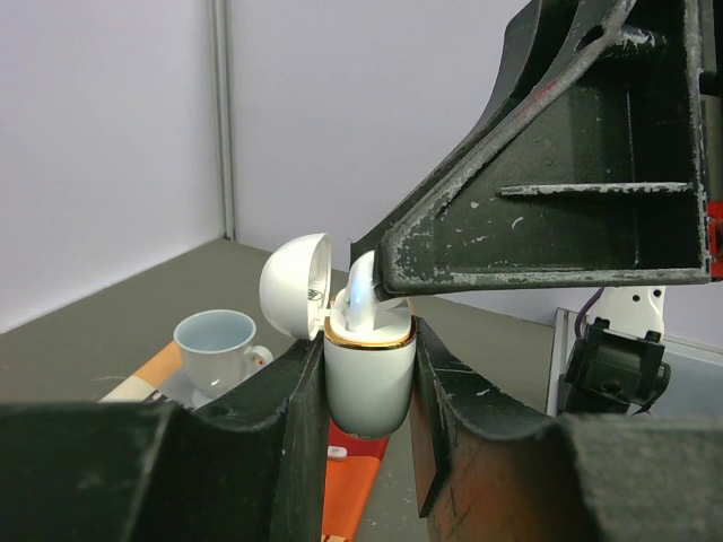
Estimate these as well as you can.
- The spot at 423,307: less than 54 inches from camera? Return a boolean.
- true
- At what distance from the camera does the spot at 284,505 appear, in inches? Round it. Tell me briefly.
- Along the camera's viewing axis, the spot at 284,505 is 3 inches out.
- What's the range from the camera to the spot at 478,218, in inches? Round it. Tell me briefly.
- From the lens, the spot at 478,218 is about 4 inches away.
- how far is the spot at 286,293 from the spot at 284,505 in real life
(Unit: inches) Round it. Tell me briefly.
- distance from the spot at 284,505 to the spot at 286,293 is roughly 2 inches
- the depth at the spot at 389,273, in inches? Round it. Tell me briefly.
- Seen from the camera, the spot at 389,273 lies at a depth of 4 inches.
